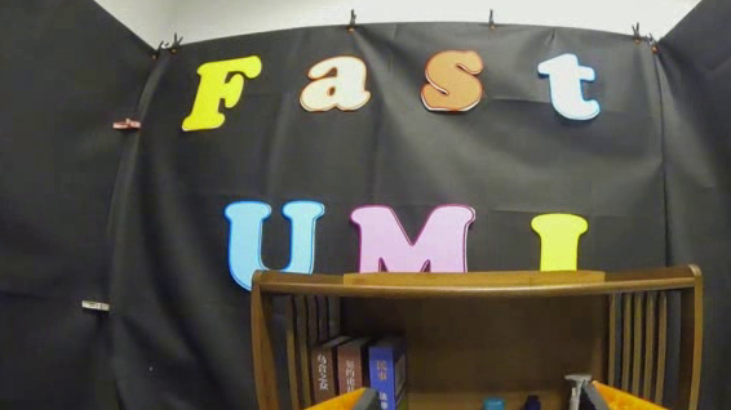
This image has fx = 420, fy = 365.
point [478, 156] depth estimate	118 cm
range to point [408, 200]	118 cm
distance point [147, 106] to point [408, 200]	116 cm
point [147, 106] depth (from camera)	151 cm
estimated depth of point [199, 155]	137 cm
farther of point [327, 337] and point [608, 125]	point [608, 125]
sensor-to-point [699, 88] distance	96 cm
